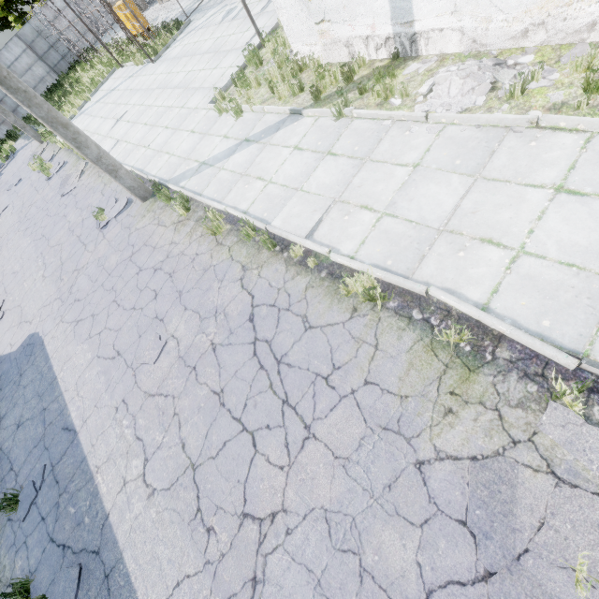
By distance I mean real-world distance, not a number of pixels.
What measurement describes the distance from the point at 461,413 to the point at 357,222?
3.25 meters

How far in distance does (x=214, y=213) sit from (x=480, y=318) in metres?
5.55

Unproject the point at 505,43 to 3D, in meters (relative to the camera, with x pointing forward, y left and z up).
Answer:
(5.27, -3.63, 4.50)

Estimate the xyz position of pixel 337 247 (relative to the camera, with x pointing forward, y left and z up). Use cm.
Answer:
(508, -64, 88)

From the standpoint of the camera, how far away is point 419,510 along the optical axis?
3.12m

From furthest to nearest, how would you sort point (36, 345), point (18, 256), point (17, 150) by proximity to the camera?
1. point (17, 150)
2. point (18, 256)
3. point (36, 345)

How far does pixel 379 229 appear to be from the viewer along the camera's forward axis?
4855 millimetres

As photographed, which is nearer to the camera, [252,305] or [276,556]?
[276,556]

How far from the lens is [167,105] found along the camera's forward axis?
12.0 m

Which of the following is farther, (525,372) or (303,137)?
(303,137)

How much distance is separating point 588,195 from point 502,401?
2799 mm

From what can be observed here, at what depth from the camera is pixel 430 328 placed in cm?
385

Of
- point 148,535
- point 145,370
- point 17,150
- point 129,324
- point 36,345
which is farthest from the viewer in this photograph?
point 17,150

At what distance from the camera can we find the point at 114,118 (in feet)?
47.2

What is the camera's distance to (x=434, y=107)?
17.9 feet

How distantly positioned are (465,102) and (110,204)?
34.3 ft

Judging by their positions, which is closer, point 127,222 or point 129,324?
point 129,324

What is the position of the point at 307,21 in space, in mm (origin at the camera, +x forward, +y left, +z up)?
(7188, -191, 6682)

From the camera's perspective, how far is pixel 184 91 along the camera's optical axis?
464 inches

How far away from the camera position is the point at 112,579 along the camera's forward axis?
4.30m

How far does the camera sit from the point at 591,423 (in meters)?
2.83

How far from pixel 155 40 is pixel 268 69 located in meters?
12.6

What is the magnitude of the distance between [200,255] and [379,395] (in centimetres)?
488
